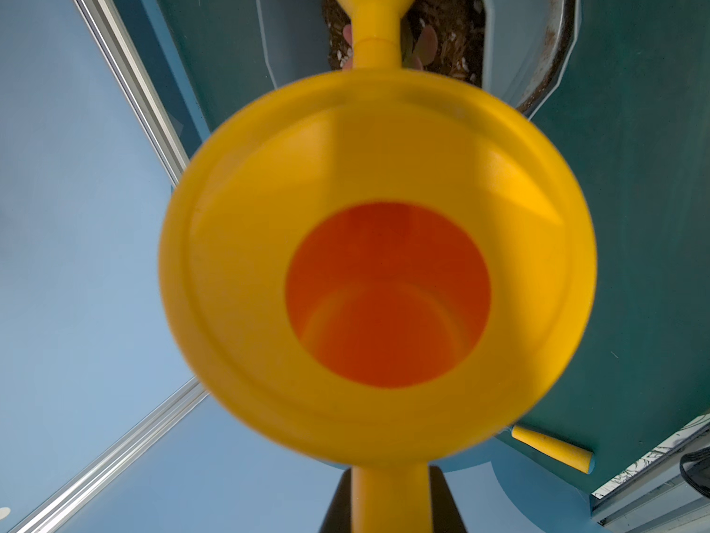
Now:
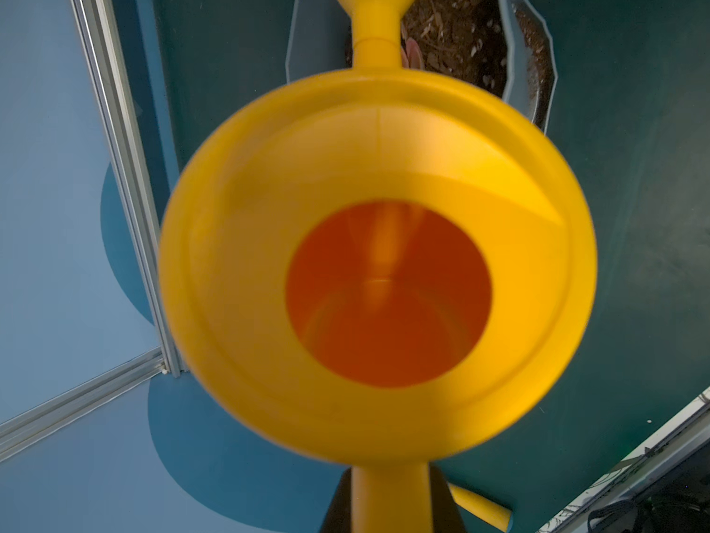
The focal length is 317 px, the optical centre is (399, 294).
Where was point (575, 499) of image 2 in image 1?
[665, 441]
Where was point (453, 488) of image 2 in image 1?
[528, 432]
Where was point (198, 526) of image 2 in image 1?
[307, 473]
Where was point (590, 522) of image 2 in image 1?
[683, 464]
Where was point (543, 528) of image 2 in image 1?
[630, 468]
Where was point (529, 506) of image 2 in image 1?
[611, 448]
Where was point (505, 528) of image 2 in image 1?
[586, 468]
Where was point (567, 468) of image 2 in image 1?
[652, 410]
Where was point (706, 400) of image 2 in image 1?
out of view
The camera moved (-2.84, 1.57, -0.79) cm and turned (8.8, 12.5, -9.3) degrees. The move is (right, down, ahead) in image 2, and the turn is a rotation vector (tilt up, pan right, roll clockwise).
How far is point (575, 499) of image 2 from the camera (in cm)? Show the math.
In image 1: (665, 441)
Lens distortion: small, but non-square pixels can throw off triangulation
Depth ≈ 37.1 cm
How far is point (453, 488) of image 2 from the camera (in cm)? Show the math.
In image 1: (528, 432)
Lens distortion: small, but non-square pixels can throw off triangulation
Depth ≈ 46.1 cm
